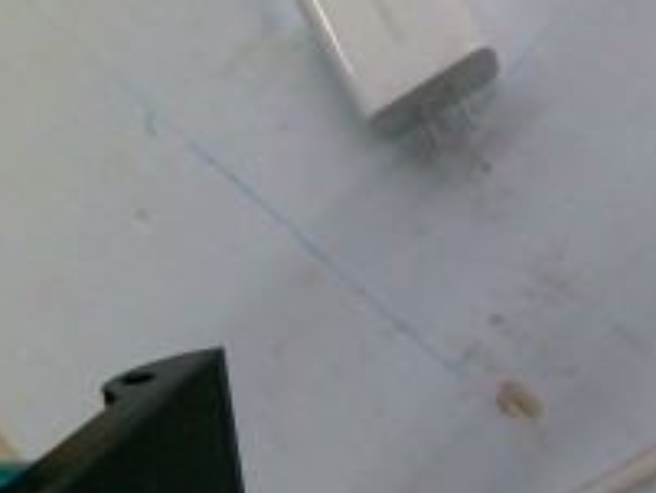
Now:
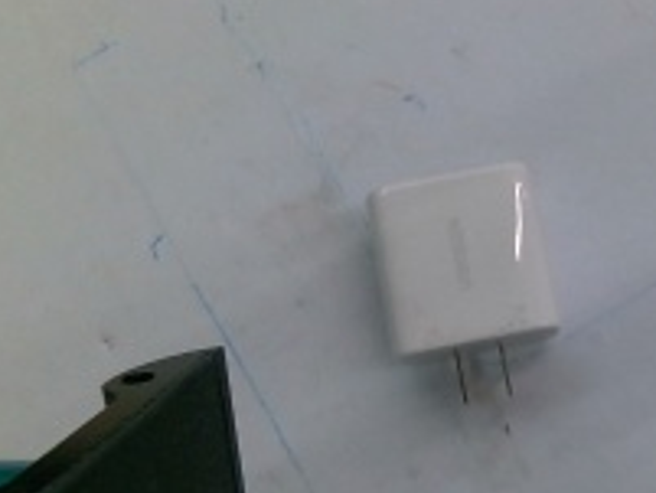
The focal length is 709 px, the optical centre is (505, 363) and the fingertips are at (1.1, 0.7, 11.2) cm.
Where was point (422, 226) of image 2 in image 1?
[349, 4]
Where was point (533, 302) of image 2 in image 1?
[461, 31]
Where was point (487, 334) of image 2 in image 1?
[432, 74]
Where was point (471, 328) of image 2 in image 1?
[417, 73]
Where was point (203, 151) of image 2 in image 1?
[158, 30]
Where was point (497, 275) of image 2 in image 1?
[423, 19]
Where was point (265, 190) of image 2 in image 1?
[219, 43]
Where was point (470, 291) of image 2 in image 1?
[405, 42]
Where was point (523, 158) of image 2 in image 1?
out of view
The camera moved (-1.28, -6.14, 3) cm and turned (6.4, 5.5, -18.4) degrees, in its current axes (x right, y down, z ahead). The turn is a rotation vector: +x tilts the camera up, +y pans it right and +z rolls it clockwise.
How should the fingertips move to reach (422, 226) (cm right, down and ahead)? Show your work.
Same point in image 1: (349, 4)
Lens distortion: small
Corrected for the turn = (349, 4) rotated by (-6.4, -5.5, 18.4) degrees = (393, 52)
Parallax in y = 52 - 226 = -174 px
Pixels from centre = 52 - 363 = -311 px
Depth = (focal length * move down - pixels from centre * move ahead) / parallax = (709 * (-6.14) - (-311) * 3) / (-174) = (-4353.26 - (-933)) / (-174) = -3420.26 / (-174) = 19.7 cm
Right of the camera = (x - centre x) * depth / focal length = (422 - 505) * 19.7 / 709 = -2.3 cm
Down from the camera = (y - centre y) * depth / focal length = (226 - 363) * 19.7 / 709 = -3.8 cm
From the fingertips = (right, down, depth) - fingertips = (-2.3, -3.8, 19.7) - (1.1, 0.7, 11.2) = (-3.4, -4.5, 8.5) cm
Between the fingers? no
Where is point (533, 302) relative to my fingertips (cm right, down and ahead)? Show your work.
Same point in image 1: (461, 31)
Lens distortion: small
Corrected for the turn = (461, 31) rotated by (-6.4, -5.5, 18.4) degrees = (488, 113)
Parallax in y = 113 - 302 = -189 px
Pixels from centre = 113 - 363 = -250 px
Depth = (focal length * move down - pixels from centre * move ahead) / parallax = (709 * (-6.14) - (-250) * 3) / (-189) = (-4353.26 - (-750)) / (-189) = -3603.26 / (-189) = 19.1 cm
Right of the camera = (x - centre x) * depth / focal length = (533 - 505) * 19.1 / 709 = 0.8 cm
Down from the camera = (y - centre y) * depth / focal length = (302 - 363) * 19.1 / 709 = -1.6 cm
From the fingertips = (right, down, depth) - fingertips = (0.8, -1.6, 19.1) - (1.1, 0.7, 11.2) = (-0.3, -2.3, 7.9) cm
Between the fingers? no
